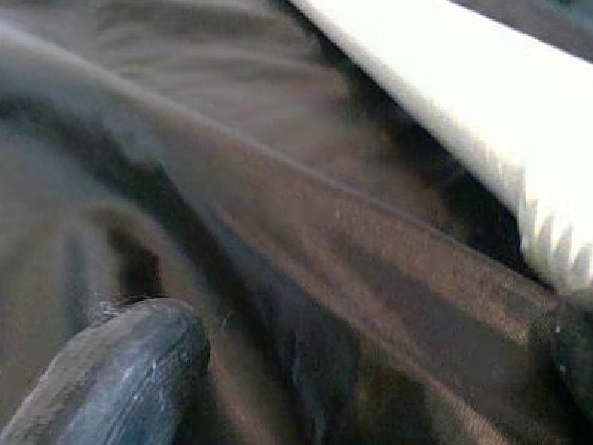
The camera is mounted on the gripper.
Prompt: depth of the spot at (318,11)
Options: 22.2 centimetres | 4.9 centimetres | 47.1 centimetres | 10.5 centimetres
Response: 22.2 centimetres

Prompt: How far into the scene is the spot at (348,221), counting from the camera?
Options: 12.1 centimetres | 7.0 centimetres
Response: 12.1 centimetres

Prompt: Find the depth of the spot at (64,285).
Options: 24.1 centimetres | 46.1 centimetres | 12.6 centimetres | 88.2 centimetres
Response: 12.6 centimetres

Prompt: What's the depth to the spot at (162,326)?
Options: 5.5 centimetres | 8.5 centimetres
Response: 8.5 centimetres

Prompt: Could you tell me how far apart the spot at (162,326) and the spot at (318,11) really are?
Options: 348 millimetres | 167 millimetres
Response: 167 millimetres

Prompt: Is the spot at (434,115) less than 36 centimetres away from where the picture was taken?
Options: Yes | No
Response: Yes

